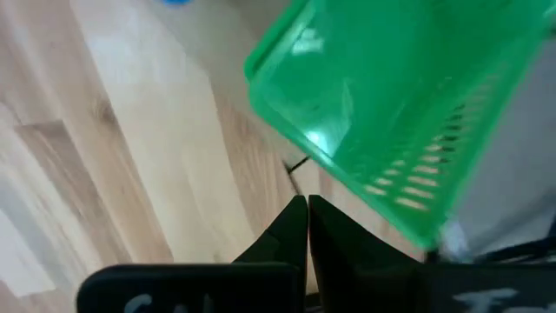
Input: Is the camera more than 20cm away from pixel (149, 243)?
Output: yes
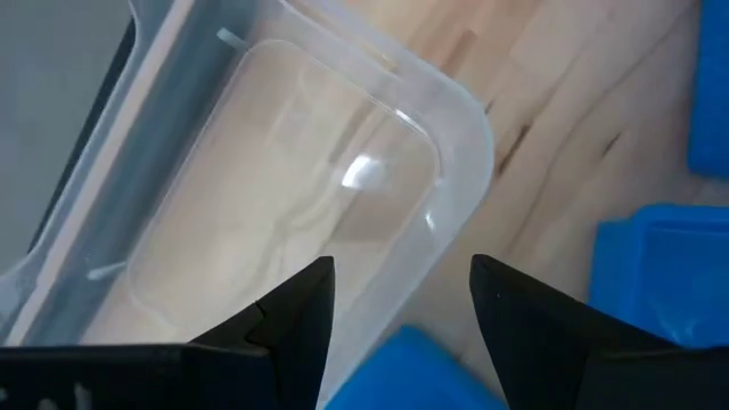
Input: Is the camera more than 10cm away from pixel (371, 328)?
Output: yes
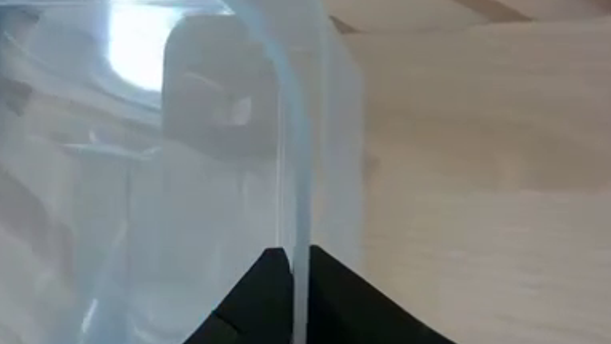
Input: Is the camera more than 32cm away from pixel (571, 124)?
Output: no
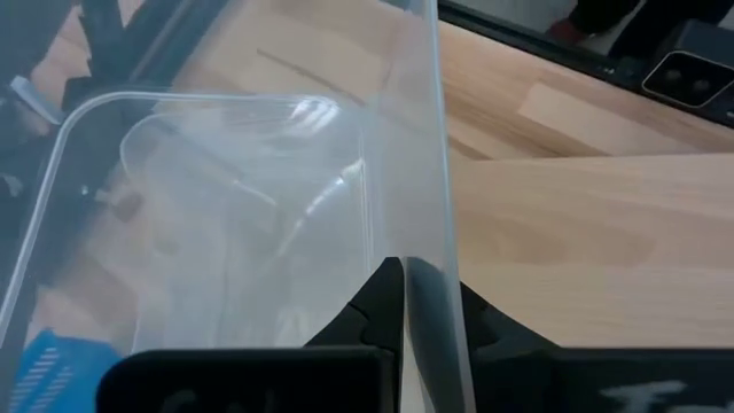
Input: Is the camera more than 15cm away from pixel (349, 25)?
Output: yes
